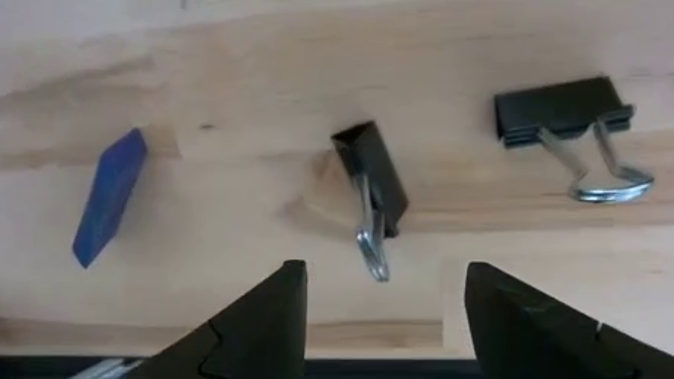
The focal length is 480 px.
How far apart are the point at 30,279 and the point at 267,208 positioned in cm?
11.5

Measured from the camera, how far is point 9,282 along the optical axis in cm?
20.8

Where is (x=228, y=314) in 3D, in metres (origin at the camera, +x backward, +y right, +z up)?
(-0.077, -0.017, -0.020)

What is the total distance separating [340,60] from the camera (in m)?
0.15

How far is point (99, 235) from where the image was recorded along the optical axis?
0.552ft

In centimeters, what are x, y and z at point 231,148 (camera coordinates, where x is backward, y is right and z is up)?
(-16.5, -3.6, 1.4)

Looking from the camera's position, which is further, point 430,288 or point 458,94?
point 430,288

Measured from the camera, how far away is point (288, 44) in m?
0.15

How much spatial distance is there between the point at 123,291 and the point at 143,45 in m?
0.11

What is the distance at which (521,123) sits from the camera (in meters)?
0.13

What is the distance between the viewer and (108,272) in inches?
7.84

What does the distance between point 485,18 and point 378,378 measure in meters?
0.15

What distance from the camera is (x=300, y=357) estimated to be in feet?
0.31

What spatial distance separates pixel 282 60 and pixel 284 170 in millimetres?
38

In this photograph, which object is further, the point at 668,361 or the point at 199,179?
the point at 199,179

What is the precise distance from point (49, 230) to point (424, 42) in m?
0.16

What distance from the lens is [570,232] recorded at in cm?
16.5

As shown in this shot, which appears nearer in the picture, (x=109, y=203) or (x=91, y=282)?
(x=109, y=203)

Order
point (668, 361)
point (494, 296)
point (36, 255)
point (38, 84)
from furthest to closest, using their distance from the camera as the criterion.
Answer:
point (36, 255) → point (38, 84) → point (494, 296) → point (668, 361)

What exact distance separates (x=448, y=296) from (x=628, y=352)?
4.82 inches

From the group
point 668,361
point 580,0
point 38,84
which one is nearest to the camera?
point 668,361

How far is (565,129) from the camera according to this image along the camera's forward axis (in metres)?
0.13

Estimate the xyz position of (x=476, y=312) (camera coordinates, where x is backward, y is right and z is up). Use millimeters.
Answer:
(-97, 28, -25)
